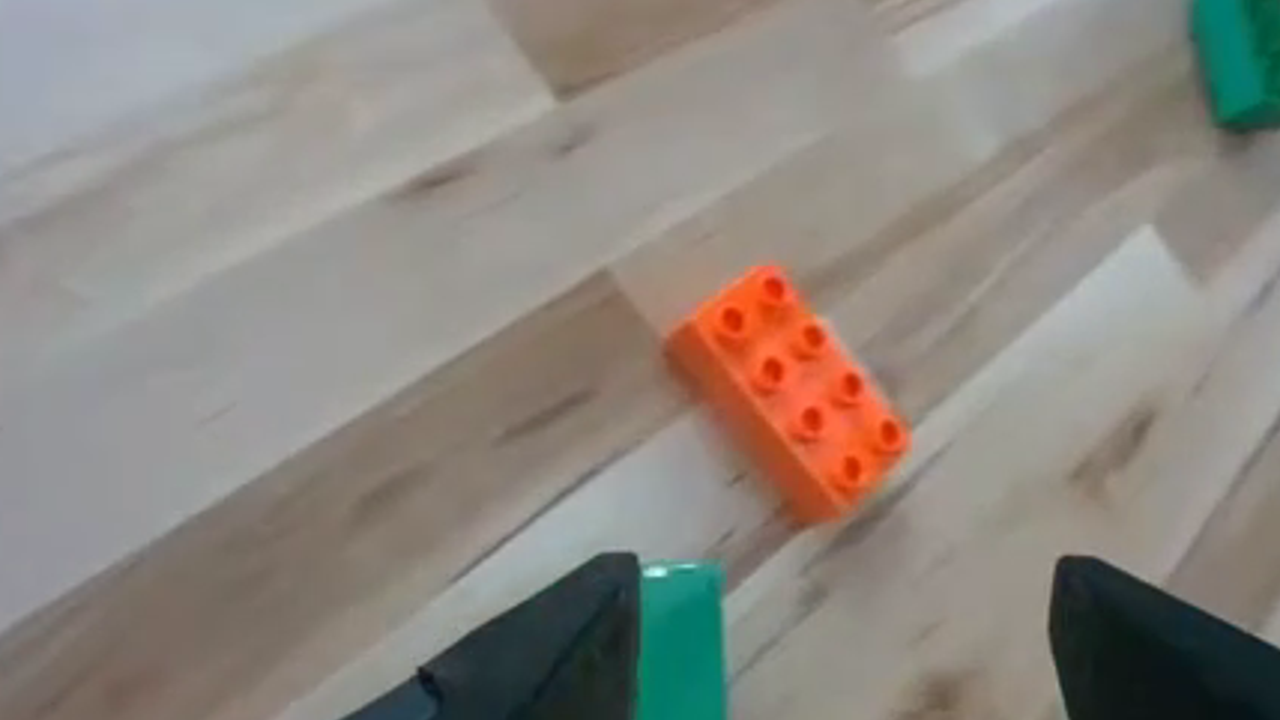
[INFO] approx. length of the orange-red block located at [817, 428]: 63 mm
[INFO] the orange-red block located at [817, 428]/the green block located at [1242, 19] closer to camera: The orange-red block
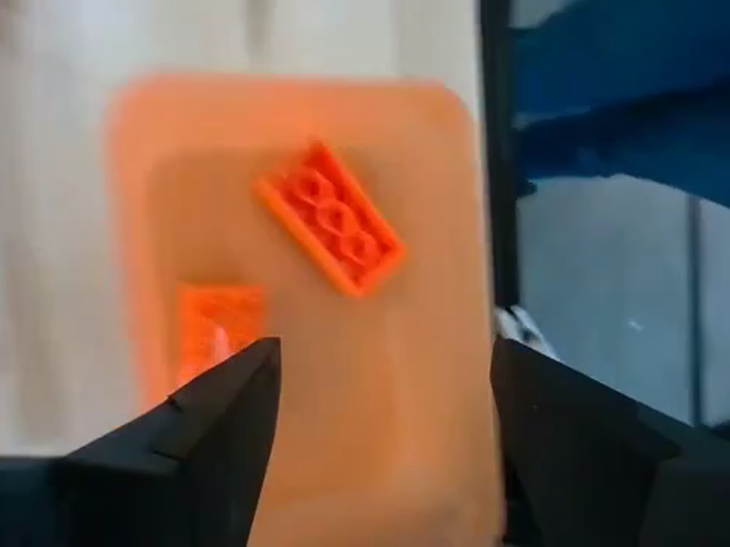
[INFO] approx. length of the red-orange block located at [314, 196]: 63 mm
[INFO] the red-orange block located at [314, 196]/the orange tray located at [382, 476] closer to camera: The red-orange block
